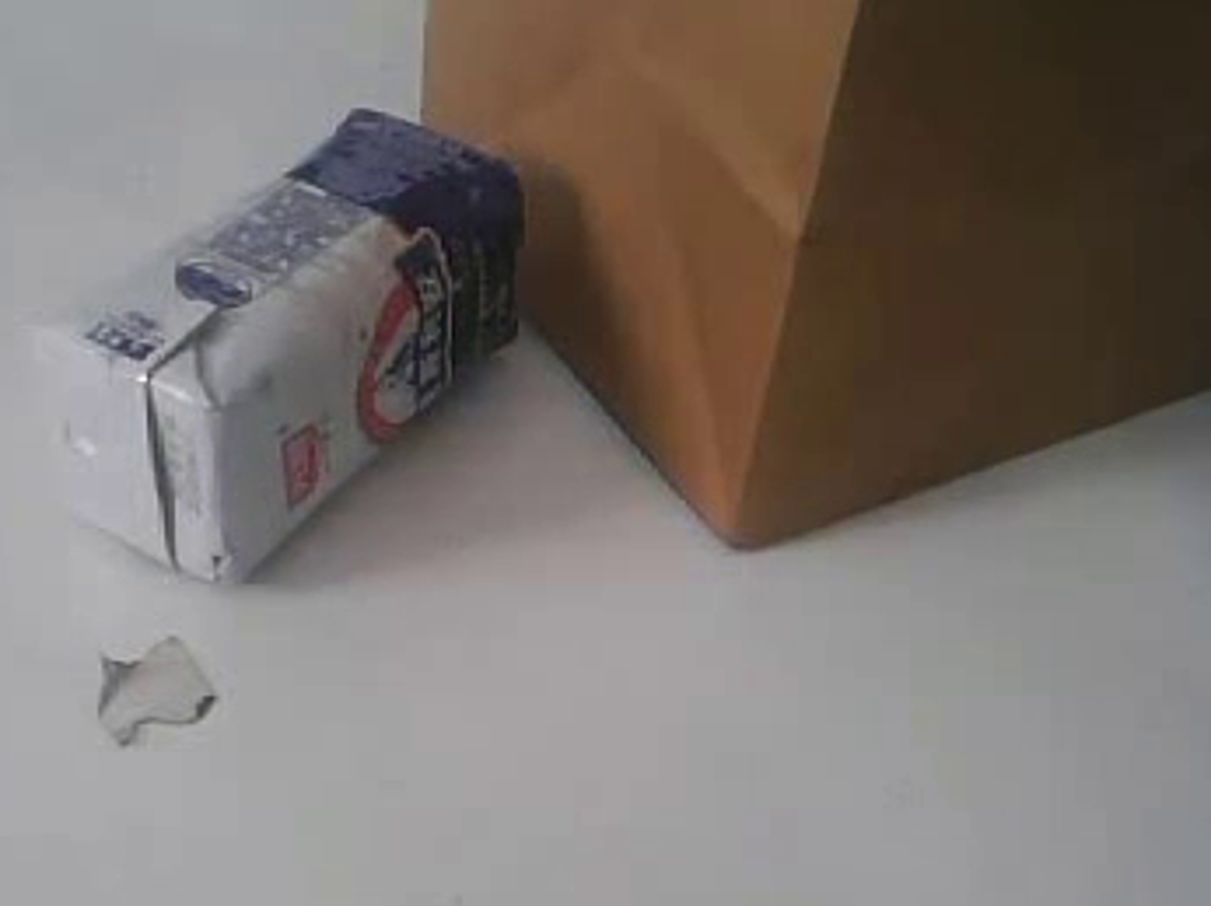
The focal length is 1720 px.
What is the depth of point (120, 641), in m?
0.318
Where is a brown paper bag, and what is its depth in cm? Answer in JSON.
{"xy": [974, 194], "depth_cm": 30.2}
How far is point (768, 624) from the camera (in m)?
0.334
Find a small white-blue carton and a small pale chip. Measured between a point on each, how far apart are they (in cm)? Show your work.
Small white-blue carton: at (288, 386), depth ≈ 30.9 cm
Small pale chip: at (155, 690), depth ≈ 30.9 cm
Gap across the image ≈ 6.0 cm
Depth gap = 30.9 - 30.9 = 0.0 cm
Distance = sqrt(gap across the image^2 + depth gap^2) = sqrt(6.0^2 + 0.0^2) = 6.0 cm
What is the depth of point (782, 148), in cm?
28.7
